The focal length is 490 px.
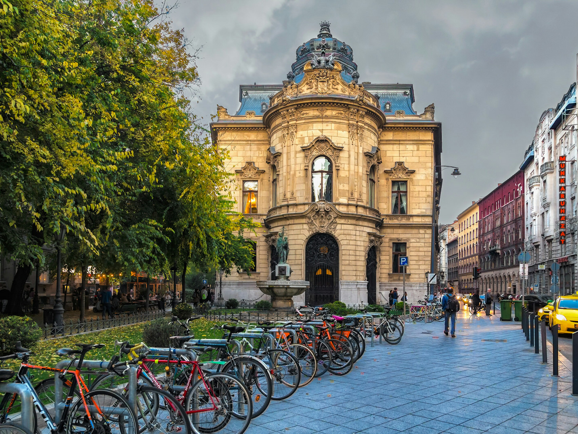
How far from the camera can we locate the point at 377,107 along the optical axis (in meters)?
37.3

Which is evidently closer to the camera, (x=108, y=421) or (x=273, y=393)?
(x=108, y=421)

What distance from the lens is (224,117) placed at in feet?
135

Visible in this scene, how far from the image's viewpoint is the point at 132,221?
741 inches

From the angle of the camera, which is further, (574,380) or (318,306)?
(318,306)

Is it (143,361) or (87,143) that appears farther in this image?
(87,143)

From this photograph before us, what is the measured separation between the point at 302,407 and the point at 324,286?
2683 centimetres

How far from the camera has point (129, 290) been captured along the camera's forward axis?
189 feet

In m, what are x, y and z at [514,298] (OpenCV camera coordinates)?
(23.82, 8.60, 51.44)

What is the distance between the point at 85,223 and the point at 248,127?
26.0 m

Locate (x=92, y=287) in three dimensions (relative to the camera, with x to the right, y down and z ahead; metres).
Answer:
(-18.37, 6.56, 46.68)

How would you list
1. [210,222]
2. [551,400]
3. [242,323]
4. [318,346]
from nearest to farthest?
1. [551,400]
2. [318,346]
3. [242,323]
4. [210,222]

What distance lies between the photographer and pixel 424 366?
11.2m

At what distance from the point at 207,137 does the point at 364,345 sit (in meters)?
12.1

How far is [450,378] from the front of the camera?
975 centimetres

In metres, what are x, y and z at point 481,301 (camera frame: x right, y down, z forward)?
(15.28, 6.69, 38.73)

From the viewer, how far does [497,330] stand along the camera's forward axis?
20.5 m

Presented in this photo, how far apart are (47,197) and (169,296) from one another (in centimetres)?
5025

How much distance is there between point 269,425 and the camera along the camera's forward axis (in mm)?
6614

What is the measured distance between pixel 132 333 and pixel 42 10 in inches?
424

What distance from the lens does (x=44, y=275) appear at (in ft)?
133

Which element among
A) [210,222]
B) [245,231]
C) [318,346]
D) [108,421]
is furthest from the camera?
[245,231]

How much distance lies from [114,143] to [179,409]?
12.5m
